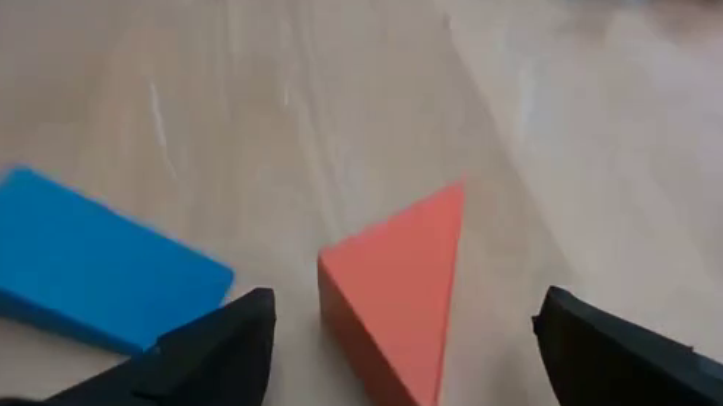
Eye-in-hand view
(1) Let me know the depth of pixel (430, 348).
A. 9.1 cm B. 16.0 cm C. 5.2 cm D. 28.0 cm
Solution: A
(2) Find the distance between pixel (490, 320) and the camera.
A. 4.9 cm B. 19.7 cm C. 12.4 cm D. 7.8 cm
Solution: C
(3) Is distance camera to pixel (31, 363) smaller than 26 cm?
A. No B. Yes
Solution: B
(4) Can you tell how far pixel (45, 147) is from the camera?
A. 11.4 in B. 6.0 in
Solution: B
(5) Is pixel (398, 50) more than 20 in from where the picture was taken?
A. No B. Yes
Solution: A
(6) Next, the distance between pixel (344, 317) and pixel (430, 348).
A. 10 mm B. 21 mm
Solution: B
